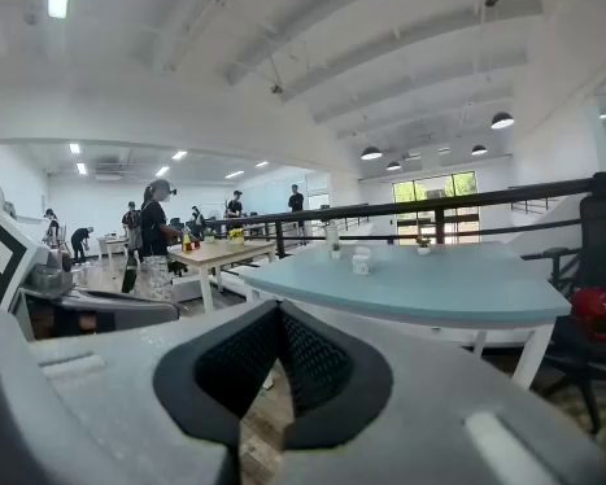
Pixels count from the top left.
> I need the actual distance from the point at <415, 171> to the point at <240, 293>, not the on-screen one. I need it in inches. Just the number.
257.4
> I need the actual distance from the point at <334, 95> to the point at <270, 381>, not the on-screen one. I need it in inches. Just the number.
205.7
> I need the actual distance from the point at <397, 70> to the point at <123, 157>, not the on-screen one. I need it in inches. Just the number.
322.5
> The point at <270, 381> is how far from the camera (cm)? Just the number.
112.4
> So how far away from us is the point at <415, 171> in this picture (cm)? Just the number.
598.0
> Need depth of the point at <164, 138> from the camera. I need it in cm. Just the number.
220.3
